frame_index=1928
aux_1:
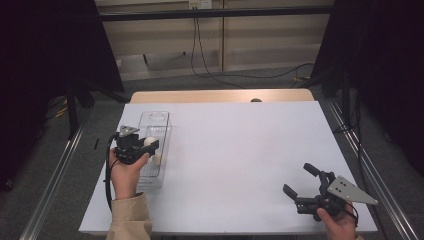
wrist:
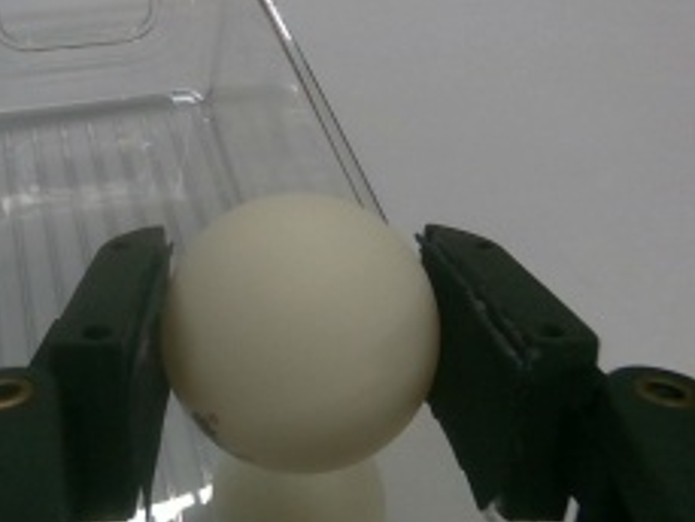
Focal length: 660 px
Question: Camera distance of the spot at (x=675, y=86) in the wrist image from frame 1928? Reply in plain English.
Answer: I'd estimate 0.326 m.

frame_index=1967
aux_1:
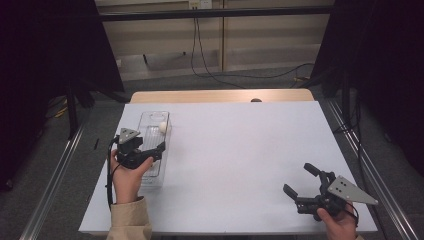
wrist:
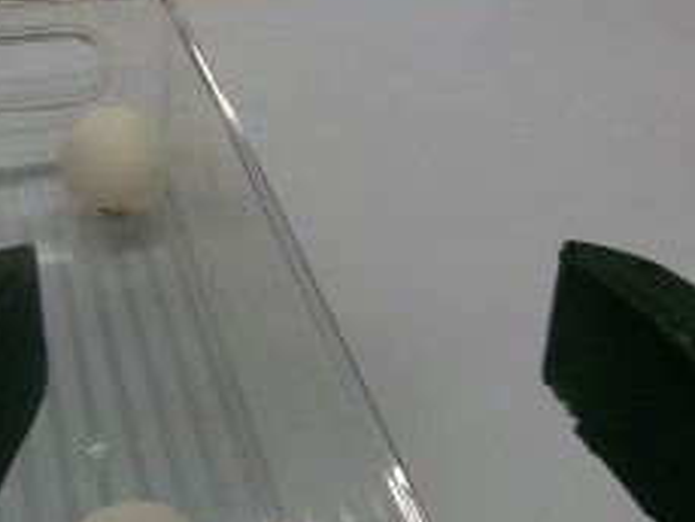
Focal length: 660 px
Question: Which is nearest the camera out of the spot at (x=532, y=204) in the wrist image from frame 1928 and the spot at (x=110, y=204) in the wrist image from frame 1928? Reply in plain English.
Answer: Should be the spot at (x=110, y=204) in the wrist image from frame 1928.

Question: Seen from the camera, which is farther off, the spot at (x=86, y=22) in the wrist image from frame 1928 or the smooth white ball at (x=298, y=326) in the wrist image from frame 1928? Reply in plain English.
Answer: Farther: the spot at (x=86, y=22) in the wrist image from frame 1928

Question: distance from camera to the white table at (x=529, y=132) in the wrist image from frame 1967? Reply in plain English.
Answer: Depth: 0.332 m.

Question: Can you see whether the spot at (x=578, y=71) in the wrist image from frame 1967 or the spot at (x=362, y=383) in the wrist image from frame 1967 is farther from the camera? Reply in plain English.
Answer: The spot at (x=578, y=71) in the wrist image from frame 1967 lies farther out.

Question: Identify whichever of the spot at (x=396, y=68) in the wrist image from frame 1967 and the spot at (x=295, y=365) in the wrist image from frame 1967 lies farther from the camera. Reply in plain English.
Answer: The spot at (x=396, y=68) in the wrist image from frame 1967, I'd say.

